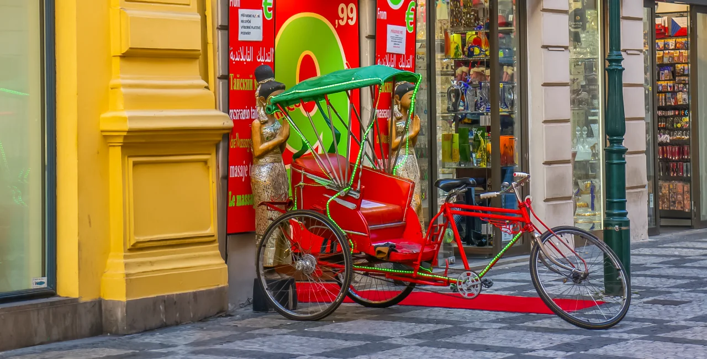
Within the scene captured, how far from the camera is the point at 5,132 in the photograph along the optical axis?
7.73 metres

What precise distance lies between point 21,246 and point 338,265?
2397mm

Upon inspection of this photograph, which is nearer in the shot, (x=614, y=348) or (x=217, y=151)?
(x=614, y=348)

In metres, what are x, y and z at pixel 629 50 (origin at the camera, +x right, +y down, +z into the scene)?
(3.82, -1.78, 14.57)

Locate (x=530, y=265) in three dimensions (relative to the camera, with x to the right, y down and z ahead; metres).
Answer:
(1.31, 0.64, 7.79)

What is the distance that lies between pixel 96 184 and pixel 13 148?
0.67 m

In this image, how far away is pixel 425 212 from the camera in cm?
1182

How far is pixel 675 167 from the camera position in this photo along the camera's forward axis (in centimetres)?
1662

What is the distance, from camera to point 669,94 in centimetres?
1666

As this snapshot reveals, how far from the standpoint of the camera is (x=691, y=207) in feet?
53.3

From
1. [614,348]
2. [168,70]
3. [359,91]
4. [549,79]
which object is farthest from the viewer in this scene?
[549,79]

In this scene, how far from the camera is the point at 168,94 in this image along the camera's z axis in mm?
8383

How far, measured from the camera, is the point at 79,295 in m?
7.93

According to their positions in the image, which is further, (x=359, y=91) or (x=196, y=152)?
(x=359, y=91)

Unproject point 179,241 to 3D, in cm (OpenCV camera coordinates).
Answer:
(-140, 50, 848)

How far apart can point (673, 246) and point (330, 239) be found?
23.5 ft

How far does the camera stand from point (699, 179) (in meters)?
16.2

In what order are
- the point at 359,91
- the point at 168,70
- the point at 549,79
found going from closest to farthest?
the point at 168,70 < the point at 359,91 < the point at 549,79

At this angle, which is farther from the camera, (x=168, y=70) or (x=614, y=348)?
(x=168, y=70)

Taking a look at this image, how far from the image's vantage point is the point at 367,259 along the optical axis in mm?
8477

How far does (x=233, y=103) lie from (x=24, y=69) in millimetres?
1994

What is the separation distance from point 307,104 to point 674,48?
8.59 m

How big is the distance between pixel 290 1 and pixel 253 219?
2113 millimetres
